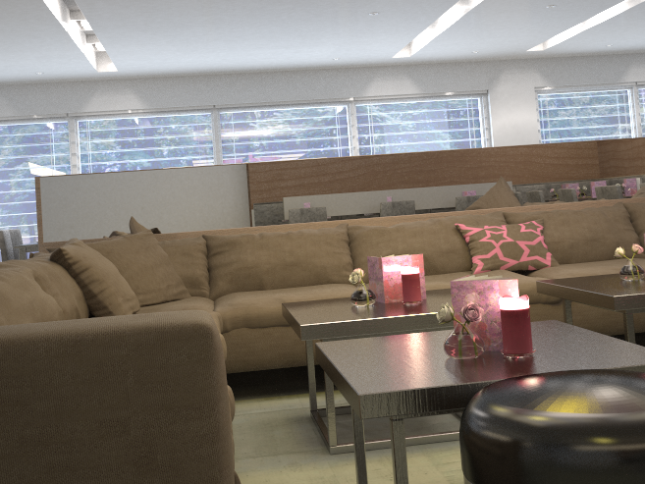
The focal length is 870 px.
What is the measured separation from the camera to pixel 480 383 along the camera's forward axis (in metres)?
1.67

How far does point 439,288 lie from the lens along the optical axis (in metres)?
3.66

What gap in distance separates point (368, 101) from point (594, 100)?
10.2 ft

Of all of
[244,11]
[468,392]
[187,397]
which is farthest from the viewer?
[244,11]

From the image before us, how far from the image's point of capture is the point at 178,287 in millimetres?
3857

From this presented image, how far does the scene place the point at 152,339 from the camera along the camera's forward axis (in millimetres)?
1174

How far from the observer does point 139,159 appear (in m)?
10.8

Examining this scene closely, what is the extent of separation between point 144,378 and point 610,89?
11.4m

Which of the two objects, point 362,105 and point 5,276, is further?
point 362,105

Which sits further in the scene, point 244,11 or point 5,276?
point 244,11

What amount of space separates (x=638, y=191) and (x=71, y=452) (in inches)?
160

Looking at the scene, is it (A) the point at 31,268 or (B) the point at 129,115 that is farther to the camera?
(B) the point at 129,115

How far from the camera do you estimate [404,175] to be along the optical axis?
14.6ft

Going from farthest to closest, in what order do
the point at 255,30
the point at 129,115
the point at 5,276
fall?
the point at 129,115 → the point at 255,30 → the point at 5,276

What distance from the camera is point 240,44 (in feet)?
29.1

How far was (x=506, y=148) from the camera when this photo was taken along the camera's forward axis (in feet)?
14.8

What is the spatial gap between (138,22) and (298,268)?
432 cm

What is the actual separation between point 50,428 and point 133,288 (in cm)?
253

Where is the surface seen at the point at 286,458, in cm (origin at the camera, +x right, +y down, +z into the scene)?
(-11, 66, 274)

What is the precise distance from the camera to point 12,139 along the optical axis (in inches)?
416

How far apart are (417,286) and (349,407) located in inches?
23.0

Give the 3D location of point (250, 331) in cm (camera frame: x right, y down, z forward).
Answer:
(-29, 35, 353)

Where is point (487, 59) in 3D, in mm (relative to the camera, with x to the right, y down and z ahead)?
(2133, -2355, 11036)
